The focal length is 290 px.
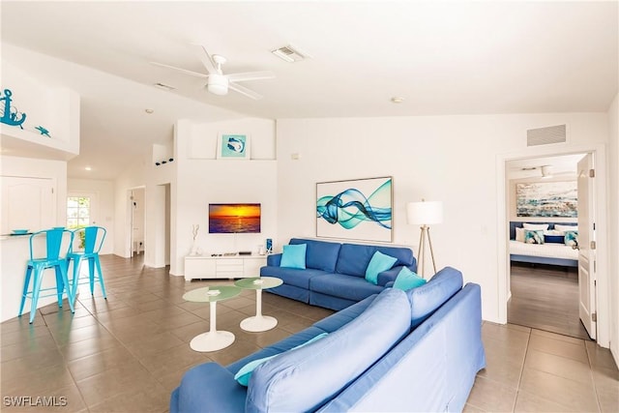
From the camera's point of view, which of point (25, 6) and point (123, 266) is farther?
point (123, 266)

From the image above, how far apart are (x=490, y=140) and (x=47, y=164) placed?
662 centimetres

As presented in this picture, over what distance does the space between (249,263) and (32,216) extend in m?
3.62

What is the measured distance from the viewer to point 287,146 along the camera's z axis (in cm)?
561

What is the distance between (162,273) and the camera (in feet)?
20.3

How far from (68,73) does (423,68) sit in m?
4.62

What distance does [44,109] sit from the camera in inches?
167

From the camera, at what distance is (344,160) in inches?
193

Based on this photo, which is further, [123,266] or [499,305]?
[123,266]

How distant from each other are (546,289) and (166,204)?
26.5ft

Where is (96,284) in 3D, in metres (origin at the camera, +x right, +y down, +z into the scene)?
(-3.91, 1.44, 5.25)

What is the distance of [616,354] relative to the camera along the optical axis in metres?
2.54

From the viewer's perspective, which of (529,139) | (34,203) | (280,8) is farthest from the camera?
(34,203)

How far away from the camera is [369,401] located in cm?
107

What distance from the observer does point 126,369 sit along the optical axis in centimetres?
242

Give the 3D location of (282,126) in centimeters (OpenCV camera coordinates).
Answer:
(-52, -158, 565)

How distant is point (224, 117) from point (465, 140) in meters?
4.47

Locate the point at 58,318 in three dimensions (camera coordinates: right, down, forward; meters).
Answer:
(-3.14, 1.40, 3.58)

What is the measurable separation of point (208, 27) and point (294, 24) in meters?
0.78

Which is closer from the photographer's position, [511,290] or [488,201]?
[488,201]

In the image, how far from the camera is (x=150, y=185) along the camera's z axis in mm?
6984

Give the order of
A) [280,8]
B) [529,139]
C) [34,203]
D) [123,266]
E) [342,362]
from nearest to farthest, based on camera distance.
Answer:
1. [342,362]
2. [280,8]
3. [529,139]
4. [34,203]
5. [123,266]

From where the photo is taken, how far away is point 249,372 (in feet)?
4.35
